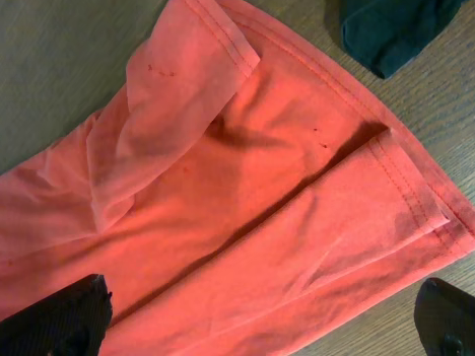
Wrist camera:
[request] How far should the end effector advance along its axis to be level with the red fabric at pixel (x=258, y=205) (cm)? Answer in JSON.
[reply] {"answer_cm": 13.2}
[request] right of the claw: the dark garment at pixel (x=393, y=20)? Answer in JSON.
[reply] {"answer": true}
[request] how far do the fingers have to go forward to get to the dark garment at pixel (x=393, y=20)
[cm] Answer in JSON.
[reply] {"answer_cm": 13.9}
